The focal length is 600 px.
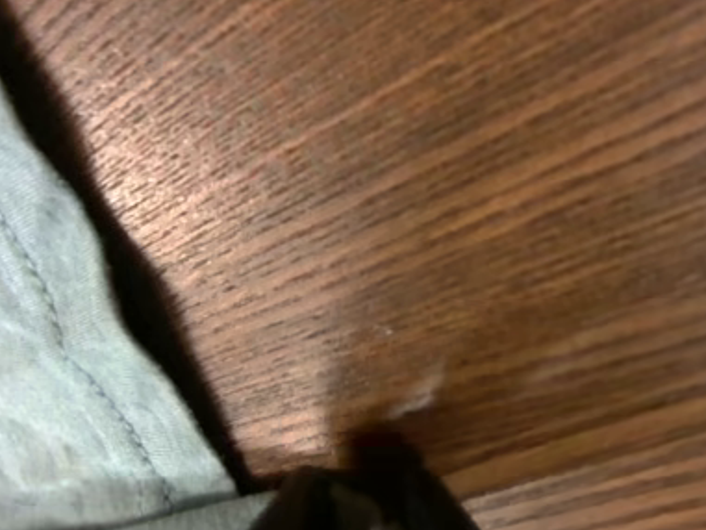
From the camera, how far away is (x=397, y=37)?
69mm

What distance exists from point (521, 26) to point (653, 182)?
23 mm

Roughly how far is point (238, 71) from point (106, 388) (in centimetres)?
5.9

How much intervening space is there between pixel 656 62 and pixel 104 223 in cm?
7.7

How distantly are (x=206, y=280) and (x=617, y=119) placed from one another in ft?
0.196

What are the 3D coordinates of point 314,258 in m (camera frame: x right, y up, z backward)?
(-0.005, 0.001, -0.084)

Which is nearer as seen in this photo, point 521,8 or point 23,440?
point 521,8

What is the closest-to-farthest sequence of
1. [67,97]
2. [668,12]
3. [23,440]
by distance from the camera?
[668,12] < [67,97] < [23,440]

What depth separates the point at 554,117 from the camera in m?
0.069

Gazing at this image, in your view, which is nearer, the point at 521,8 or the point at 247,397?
the point at 521,8

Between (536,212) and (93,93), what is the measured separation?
0.061 meters

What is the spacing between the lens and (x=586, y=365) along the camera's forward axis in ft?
0.262

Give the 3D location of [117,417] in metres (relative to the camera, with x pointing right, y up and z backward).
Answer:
(-0.041, -0.026, -0.104)

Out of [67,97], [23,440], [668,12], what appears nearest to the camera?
[668,12]

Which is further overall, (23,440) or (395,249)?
(23,440)

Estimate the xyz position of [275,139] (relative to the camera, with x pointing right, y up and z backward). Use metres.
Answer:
(-0.010, 0.016, -0.078)

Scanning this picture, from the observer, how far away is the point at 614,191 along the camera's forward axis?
0.070 meters

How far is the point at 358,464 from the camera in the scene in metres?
0.098

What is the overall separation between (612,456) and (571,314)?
0.024 m

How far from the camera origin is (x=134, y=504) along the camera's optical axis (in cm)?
11.3

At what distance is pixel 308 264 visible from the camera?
3.34 inches

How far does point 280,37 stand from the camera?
73mm

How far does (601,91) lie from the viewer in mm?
66
